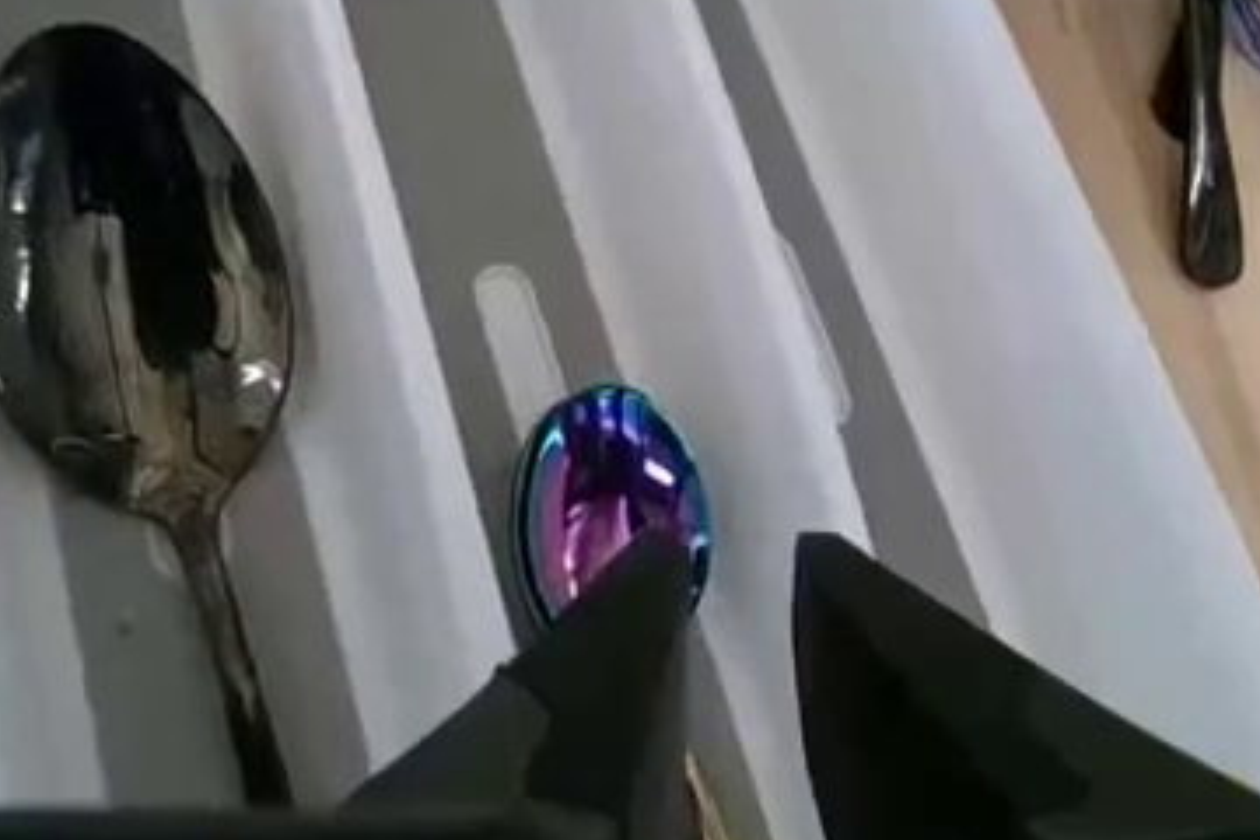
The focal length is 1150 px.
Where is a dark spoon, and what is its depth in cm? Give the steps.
Pixel: (127, 257)
Opposite edges: (5, 414), (281, 414)
Apparent span = 281 - 5 = 276 px
Actual span: about 3.6 cm
Distance from the camera = focal length * actual span / apparent span = 1150 * 3.6 / 276 = 15.0 cm
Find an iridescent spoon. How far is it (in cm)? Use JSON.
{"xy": [603, 502], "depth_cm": 16.7}
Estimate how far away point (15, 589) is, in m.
0.152
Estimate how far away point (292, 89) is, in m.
0.168
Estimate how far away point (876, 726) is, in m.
0.080
